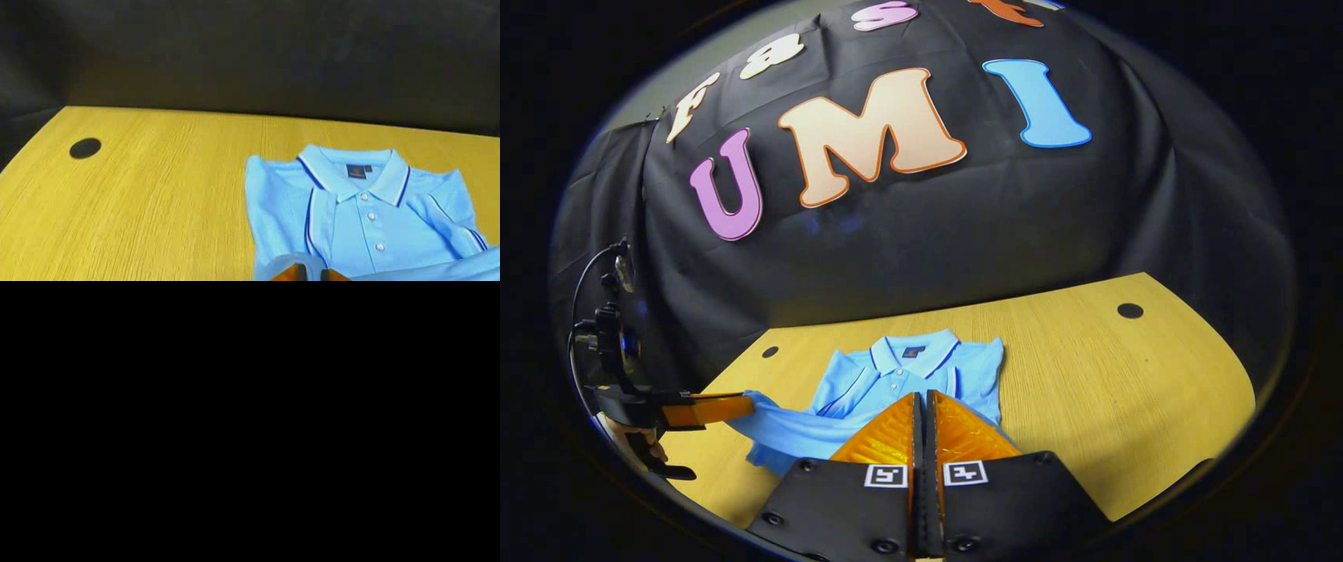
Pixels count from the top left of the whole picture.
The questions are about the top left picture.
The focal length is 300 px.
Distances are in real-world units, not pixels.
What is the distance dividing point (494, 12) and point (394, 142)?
0.337 meters

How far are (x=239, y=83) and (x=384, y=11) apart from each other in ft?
0.824

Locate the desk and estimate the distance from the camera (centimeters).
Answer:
(118, 250), 24.8 centimeters

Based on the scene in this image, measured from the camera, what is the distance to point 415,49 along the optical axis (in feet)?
1.290

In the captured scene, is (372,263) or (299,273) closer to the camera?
(299,273)

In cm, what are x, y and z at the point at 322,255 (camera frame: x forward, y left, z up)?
(24.5, -6.2, -12.1)

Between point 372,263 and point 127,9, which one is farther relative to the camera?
point 127,9

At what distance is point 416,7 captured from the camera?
1.144ft

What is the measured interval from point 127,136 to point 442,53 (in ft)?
1.723

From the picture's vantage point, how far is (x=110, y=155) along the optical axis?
0.374 metres

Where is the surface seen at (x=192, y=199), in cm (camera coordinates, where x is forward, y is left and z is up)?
(31.5, 6.5, -7.2)

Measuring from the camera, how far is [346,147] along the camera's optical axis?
1.384ft

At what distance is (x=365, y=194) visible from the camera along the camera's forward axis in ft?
1.077

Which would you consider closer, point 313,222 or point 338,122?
point 313,222

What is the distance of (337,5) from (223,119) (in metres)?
0.260

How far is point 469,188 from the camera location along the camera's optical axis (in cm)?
33.5

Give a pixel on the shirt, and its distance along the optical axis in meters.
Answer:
(375,231), 0.276 meters

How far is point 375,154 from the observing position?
0.387 meters

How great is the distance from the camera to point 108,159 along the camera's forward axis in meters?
0.366
